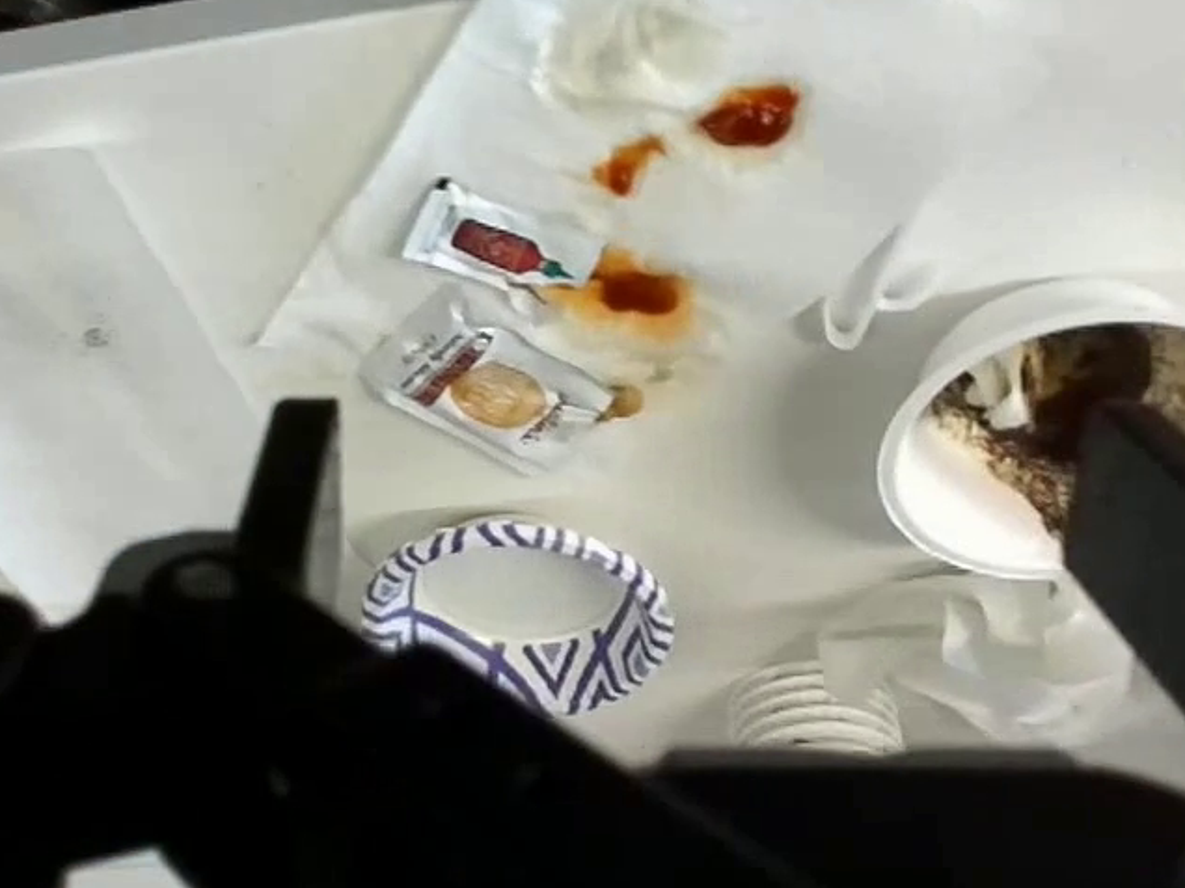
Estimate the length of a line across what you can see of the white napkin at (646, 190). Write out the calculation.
True size ≈ 17.9 cm
Opposite edges: (441, 57), (813, 299)
Apparent size = √((813 - 441)² + (299 - 57)²) = 444 px
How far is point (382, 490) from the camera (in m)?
0.651
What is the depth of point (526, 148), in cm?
52.1
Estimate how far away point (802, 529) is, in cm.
65.4
